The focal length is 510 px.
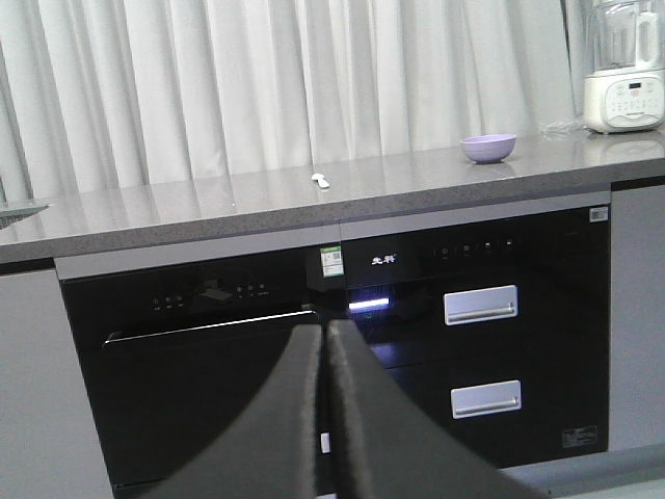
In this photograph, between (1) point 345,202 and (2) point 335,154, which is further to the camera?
(2) point 335,154

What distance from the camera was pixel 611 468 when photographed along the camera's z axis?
4.221 ft

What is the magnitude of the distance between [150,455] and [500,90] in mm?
1446

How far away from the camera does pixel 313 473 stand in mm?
62

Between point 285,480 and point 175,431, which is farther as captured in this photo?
point 175,431

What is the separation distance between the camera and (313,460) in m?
0.065

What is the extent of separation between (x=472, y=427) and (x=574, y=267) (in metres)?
0.444

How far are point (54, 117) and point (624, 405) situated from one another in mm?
1807

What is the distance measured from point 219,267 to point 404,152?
847mm

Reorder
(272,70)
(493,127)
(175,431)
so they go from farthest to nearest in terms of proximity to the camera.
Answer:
1. (493,127)
2. (272,70)
3. (175,431)

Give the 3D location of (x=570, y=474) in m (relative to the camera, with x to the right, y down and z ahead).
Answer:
(0.617, 0.615, 1.282)

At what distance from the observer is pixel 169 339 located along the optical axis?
3.551 feet

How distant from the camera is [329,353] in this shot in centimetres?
10.7

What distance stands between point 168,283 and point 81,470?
48.5 cm

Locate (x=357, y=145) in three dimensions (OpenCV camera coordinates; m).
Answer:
(0.117, -0.265, 1.665)

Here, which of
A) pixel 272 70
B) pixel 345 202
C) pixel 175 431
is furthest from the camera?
pixel 272 70

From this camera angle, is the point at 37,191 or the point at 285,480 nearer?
the point at 285,480

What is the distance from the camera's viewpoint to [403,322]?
1.145 metres

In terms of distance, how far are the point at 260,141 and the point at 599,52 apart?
1.078 m

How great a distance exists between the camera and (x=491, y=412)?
1220mm

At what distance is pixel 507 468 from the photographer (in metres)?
1.263

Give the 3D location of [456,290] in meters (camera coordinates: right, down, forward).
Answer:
(0.298, 0.141, 1.136)

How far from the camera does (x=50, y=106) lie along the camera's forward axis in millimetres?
1642
